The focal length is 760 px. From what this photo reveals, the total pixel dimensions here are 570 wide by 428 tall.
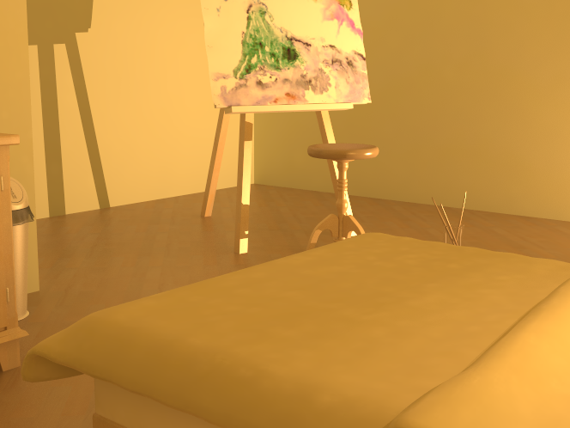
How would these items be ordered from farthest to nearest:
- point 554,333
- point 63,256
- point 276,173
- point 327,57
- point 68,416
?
point 276,173 → point 327,57 → point 63,256 → point 68,416 → point 554,333

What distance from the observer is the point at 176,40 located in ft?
18.0

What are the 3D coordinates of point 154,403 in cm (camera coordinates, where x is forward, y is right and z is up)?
(144, -25, -36)

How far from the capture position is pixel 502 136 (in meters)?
4.96

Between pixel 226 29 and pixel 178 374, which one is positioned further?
pixel 226 29

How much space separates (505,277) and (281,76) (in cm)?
239

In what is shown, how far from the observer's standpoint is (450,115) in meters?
5.16

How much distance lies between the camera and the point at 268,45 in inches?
155

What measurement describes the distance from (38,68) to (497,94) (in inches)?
115

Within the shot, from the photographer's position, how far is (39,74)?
4629 mm

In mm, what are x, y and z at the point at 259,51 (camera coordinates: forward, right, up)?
(3913, -131, 838)

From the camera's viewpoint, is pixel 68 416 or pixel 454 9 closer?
pixel 68 416

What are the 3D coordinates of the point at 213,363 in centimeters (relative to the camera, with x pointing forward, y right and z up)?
(129, -12, -25)

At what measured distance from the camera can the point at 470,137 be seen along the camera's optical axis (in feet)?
16.7

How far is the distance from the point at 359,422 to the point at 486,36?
14.0 ft

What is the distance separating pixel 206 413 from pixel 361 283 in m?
0.62

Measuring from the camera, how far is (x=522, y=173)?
193 inches

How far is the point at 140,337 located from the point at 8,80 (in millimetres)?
1898

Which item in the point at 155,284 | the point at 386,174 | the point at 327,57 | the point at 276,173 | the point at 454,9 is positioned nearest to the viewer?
the point at 155,284

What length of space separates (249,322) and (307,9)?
2973 mm

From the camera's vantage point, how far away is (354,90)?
4.27 metres

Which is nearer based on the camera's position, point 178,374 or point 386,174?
point 178,374

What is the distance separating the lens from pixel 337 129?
5744 mm
